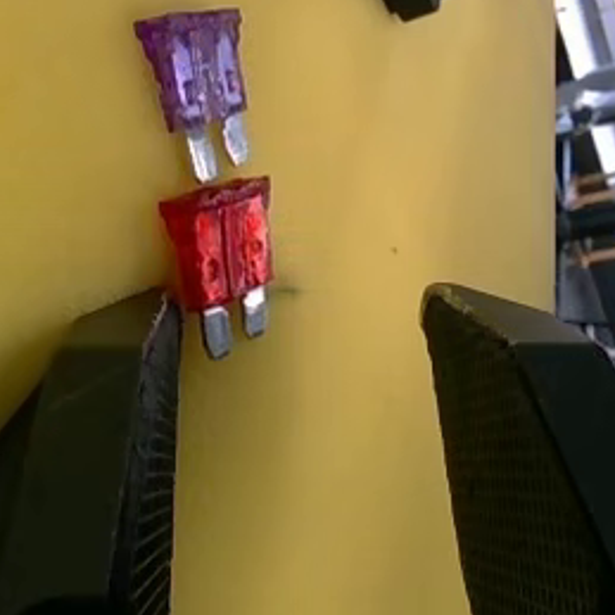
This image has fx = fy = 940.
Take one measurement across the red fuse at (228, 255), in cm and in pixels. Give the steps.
Physical span ≈ 1.8 cm
Opposite edges: (212, 188), (248, 336)
Span in the image = √((248 - 212)² + (336 - 188)²) = 152 px
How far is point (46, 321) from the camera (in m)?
0.08
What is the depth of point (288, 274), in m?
0.12
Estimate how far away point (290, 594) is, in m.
0.10
